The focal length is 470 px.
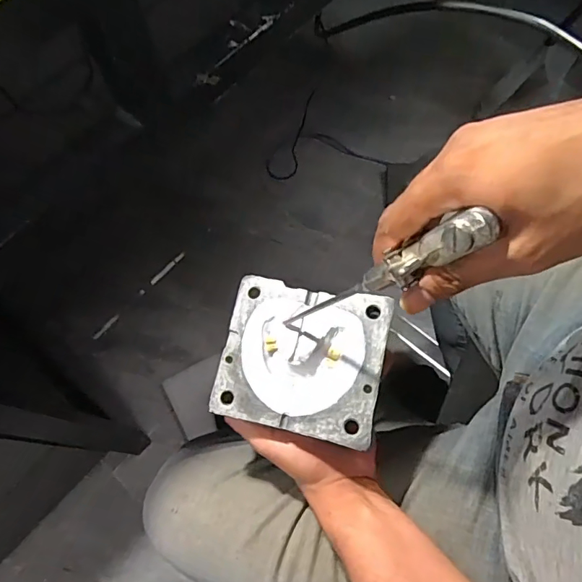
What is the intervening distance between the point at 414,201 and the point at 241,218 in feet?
2.83

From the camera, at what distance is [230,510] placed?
0.40 metres

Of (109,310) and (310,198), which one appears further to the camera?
(310,198)

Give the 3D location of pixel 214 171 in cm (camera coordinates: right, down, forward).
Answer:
(-17.1, -26.9, 106.6)

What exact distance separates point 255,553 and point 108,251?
0.75 metres

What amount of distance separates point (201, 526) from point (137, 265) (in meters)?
0.70

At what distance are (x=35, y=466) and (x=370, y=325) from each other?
676 millimetres

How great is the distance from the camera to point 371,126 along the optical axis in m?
1.18

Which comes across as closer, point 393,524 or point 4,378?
point 393,524

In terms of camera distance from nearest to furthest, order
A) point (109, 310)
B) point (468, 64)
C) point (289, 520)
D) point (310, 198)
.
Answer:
point (289, 520), point (109, 310), point (310, 198), point (468, 64)

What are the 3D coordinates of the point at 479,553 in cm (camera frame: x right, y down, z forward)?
(13.6, 18.9, 34.2)

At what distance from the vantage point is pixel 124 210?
995 mm

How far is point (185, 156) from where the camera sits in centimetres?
104.2

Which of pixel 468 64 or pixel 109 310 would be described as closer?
pixel 109 310

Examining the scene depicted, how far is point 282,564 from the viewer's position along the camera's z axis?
14.71 inches

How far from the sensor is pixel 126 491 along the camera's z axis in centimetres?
84.3

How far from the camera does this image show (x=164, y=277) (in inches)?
39.90

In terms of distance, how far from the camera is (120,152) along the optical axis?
0.99 metres

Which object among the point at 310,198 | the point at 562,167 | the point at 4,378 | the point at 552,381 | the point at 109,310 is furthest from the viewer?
the point at 310,198

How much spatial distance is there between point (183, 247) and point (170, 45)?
415mm

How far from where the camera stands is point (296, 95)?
113.4 cm

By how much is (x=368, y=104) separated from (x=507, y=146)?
1074 mm

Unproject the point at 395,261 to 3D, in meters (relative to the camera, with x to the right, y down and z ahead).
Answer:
(0.054, -0.016, 0.247)
